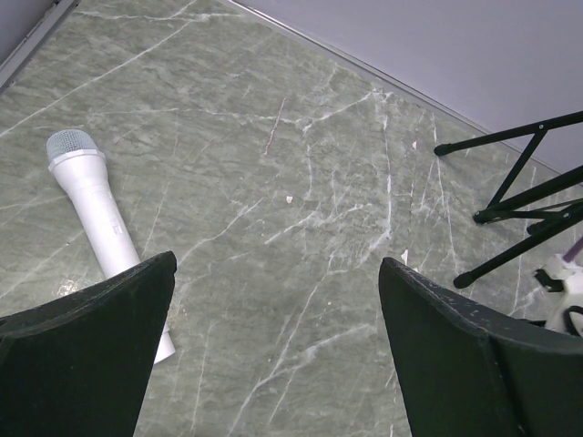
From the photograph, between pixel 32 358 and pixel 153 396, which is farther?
pixel 153 396

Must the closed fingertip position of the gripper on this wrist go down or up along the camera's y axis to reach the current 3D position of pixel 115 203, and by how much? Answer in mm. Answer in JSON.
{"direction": "up", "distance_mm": 34}

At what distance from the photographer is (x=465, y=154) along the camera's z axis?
24.04 inches

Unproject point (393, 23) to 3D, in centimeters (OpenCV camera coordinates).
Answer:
(15.8, -30.3, 54.2)

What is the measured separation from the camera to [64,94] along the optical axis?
390 mm

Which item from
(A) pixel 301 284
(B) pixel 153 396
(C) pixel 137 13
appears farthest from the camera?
(C) pixel 137 13

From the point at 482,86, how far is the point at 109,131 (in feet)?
1.92

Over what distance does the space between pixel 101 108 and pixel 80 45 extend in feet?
0.30

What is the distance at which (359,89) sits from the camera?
1.867 feet

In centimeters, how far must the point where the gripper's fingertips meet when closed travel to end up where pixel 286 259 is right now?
26.9

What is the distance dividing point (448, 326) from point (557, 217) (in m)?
0.42

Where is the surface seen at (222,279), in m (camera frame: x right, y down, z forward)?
(-0.072, 0.062, 0.381)

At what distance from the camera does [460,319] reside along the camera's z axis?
8.3cm

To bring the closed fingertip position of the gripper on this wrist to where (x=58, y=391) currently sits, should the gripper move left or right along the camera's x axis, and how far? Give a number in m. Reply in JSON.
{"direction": "left", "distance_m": 0.044}

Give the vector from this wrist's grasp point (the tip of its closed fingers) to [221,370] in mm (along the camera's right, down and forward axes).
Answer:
(-61, 129, 199)

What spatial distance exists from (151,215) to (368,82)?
0.41 meters

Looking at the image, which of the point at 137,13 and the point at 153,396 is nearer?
the point at 153,396

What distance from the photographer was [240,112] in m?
0.47

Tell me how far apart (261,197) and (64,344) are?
0.36 metres

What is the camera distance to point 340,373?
1.281ft

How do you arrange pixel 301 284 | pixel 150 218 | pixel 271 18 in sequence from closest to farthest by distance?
pixel 150 218 → pixel 301 284 → pixel 271 18

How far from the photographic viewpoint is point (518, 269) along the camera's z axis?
556 millimetres

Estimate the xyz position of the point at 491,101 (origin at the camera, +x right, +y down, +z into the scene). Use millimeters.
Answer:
(354, -210, 622)

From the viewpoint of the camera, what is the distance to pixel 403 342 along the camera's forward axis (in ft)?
0.38

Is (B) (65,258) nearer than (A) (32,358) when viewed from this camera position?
No

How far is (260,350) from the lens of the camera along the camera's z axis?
0.37 metres

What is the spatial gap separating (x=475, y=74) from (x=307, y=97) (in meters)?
0.30
